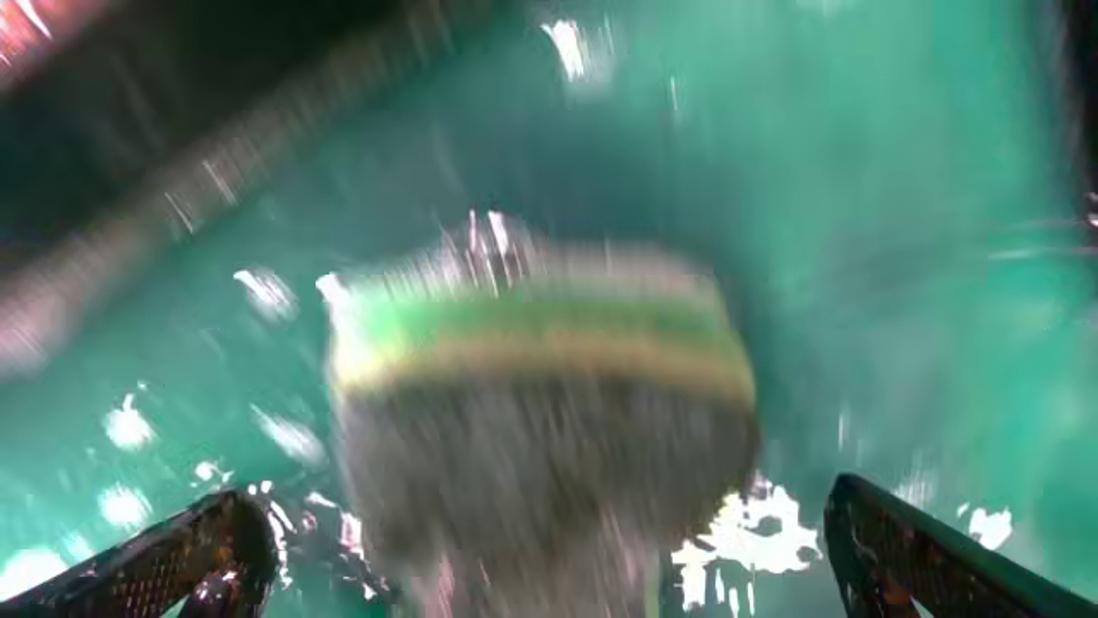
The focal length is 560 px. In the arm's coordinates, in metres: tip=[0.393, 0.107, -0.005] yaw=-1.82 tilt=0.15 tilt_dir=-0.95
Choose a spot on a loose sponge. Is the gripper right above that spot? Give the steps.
Loose sponge: pixel (541, 395)
Going straight down, the gripper lands at: (541, 487)
Gap right in the picture ≈ 0.000 m
Gap up in the picture ≈ 0.019 m
Picture right, in the arm's axes = (cos(yaw), sin(yaw)) = (cos(-1.82), sin(-1.82)) = (-0.247, -0.969)
Picture up, in the arm's axes = (-sin(yaw), cos(yaw)) = (0.969, -0.247)
Move = gap right * picture right + gap up * picture up = 0.000 * (-0.247, -0.969) + 0.019 * (0.969, -0.247) = (0.018, -0.005) m
Goal = tip + move = (0.393, 0.107) + (0.018, -0.005) = (0.411, 0.102) m
Distance to move = sqrt(0.018^2 + (-0.005)^2) = 0.019 m
Lined up (within 0.02 m)? 0.019 < 0.02, so yes
